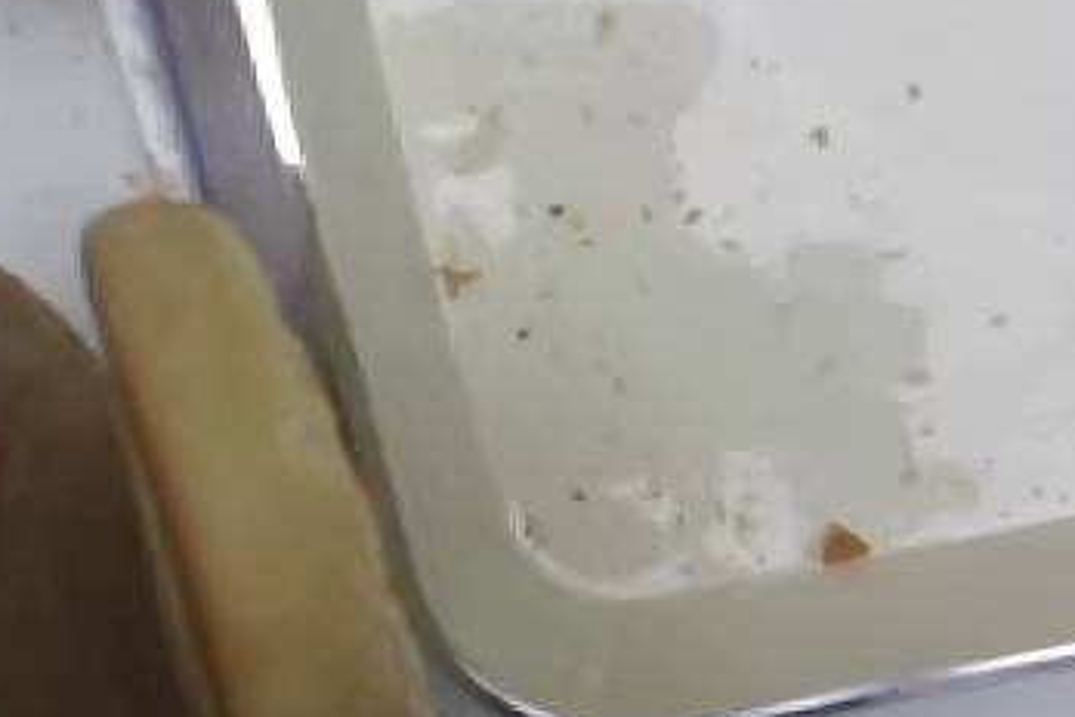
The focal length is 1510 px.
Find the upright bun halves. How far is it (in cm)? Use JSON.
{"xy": [298, 662], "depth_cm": 11.2}
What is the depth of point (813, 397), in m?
0.204
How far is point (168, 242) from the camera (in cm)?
12.8
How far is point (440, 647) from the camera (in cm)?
18.6
